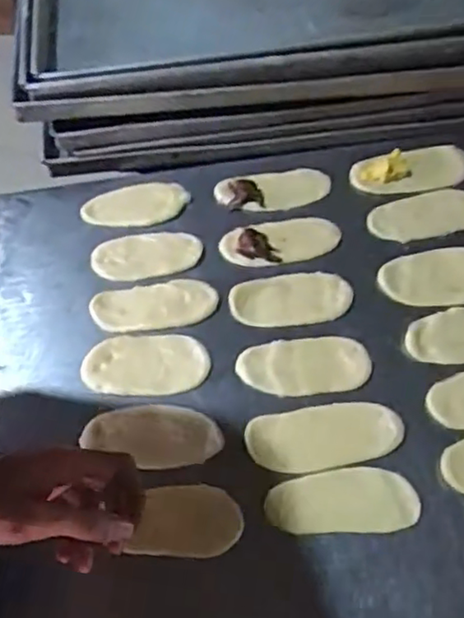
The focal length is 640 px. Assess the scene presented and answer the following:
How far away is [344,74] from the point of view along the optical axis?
0.68m

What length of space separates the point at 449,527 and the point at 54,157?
0.54m

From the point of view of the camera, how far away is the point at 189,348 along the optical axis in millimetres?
582

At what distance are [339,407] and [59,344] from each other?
266 millimetres

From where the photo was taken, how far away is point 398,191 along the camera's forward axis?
0.69 meters

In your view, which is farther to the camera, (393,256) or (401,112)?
(401,112)

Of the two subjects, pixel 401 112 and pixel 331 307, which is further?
pixel 401 112

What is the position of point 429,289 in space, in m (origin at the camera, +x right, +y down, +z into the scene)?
(0.187, -0.018, 0.625)

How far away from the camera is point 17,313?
616 millimetres

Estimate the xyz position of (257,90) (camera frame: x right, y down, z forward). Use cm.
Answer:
(2.5, -22.4, 67.4)

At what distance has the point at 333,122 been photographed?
723 millimetres

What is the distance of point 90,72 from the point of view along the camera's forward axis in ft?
2.09

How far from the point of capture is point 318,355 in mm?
589

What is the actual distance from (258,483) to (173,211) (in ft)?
0.97

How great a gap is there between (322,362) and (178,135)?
300 millimetres

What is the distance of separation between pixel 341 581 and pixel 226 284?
287 millimetres

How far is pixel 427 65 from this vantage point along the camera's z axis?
27.12 inches

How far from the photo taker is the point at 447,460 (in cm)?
54.9

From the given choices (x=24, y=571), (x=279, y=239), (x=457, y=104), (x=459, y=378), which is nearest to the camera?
(x=24, y=571)

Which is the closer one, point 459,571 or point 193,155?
point 459,571

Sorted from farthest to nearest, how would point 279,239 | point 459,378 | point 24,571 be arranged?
point 279,239, point 459,378, point 24,571

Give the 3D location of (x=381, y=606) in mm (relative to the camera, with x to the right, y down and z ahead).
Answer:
(115, 231, 491)

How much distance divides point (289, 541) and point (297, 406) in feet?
0.39
